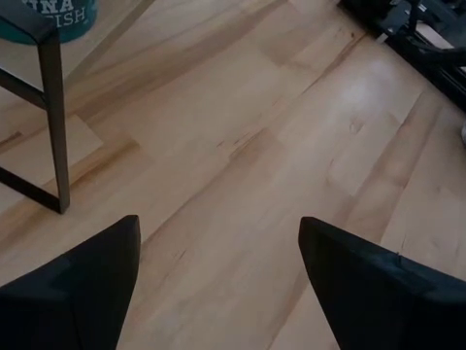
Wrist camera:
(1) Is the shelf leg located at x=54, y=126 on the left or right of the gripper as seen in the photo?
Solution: Left, that's it.
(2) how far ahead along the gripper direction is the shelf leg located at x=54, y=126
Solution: Still 0.058 m.
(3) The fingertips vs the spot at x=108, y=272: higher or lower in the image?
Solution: The fingertips are higher in the image.
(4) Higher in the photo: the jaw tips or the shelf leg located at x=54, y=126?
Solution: In the photo, the shelf leg located at x=54, y=126 appears higher than the jaw tips.
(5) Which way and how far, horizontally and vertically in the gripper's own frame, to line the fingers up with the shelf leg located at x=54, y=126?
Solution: The gripper should go 0.081 m left and 0.026 m up.
